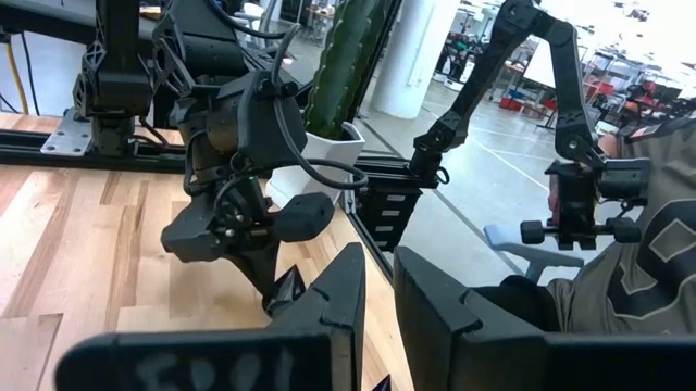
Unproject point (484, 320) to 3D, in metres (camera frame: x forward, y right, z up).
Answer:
(0.062, 0.024, -0.022)

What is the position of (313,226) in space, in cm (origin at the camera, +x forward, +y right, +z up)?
(31.1, -3.3, -2.4)

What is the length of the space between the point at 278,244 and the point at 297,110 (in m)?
0.14

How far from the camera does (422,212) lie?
100.34 inches

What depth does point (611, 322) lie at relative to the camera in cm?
62.8

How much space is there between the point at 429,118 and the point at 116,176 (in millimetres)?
4341

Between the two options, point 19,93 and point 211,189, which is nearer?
point 211,189

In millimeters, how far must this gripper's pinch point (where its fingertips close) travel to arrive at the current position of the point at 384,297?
373

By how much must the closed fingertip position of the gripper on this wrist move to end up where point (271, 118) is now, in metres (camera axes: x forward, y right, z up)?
(0.172, -0.074, 0.083)

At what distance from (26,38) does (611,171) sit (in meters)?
1.34

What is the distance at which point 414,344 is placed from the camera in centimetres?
8.2

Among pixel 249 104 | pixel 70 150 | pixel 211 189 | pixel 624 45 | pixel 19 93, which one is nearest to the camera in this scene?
pixel 249 104

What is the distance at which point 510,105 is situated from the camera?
5.72m

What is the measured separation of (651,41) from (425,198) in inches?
149.69

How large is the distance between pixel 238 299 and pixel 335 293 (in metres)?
0.36

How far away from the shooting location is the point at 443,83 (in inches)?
216.99

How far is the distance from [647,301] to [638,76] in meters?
5.10

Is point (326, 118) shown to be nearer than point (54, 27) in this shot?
Yes

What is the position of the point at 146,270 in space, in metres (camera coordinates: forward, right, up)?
(0.393, -0.230, -0.081)

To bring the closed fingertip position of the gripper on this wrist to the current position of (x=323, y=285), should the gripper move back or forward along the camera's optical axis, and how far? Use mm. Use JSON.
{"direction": "back", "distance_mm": 33}

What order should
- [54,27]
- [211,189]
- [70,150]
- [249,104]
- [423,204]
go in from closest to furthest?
[249,104], [211,189], [70,150], [54,27], [423,204]

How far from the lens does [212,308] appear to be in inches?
14.74

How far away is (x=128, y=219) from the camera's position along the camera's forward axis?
45.5 cm

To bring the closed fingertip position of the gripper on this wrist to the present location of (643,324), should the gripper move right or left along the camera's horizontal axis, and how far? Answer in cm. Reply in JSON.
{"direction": "right", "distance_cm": 46.4}

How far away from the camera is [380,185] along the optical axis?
0.76m

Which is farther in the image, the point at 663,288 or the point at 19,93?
the point at 19,93

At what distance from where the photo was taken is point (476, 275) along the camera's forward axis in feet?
6.71
